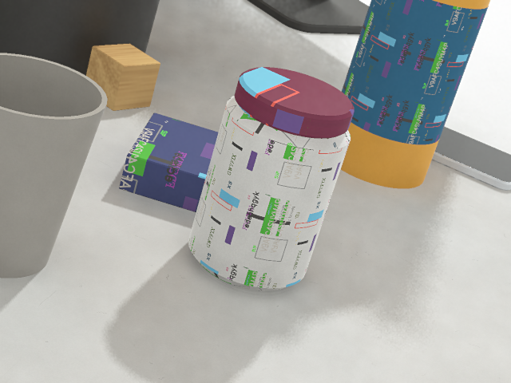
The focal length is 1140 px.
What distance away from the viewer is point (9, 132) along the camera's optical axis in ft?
1.95

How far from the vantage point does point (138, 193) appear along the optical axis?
0.78 meters

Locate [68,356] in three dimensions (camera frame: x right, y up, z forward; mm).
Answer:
(-98, -86, 596)

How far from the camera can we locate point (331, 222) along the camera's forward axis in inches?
32.55

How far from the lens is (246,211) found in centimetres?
68.1

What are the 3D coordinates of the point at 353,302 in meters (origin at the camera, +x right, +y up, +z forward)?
(0.063, -0.071, 0.729)

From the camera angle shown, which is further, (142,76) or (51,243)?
(142,76)

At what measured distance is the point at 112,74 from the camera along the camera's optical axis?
2.933ft

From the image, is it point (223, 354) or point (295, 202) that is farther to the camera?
point (295, 202)

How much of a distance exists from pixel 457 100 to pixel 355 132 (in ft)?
0.96

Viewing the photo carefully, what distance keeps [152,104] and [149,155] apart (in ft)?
0.54

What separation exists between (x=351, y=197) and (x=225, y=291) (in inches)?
8.19

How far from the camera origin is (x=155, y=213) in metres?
0.77

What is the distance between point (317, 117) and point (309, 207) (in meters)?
0.06

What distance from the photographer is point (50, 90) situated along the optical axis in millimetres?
666

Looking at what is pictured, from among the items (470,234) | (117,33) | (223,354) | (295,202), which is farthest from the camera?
(117,33)

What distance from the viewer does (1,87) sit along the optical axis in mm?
660
